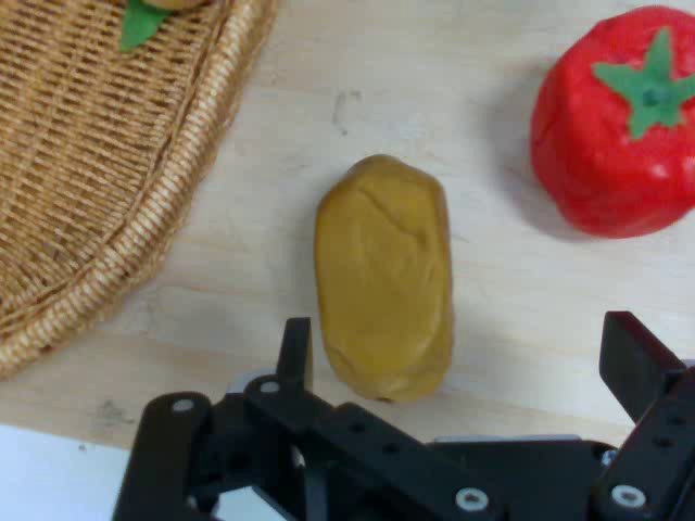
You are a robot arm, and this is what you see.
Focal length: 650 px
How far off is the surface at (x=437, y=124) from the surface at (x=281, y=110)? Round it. About 7cm.
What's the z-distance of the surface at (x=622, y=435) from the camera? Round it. About 26cm.
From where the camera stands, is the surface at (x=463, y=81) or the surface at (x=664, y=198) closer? The surface at (x=664, y=198).
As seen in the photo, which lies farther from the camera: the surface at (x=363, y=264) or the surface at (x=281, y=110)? The surface at (x=281, y=110).
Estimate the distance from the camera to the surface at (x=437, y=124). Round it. About 29cm.
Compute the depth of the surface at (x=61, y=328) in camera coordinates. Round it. About 24cm.
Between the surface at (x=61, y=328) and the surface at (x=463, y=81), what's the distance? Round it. About 20cm.
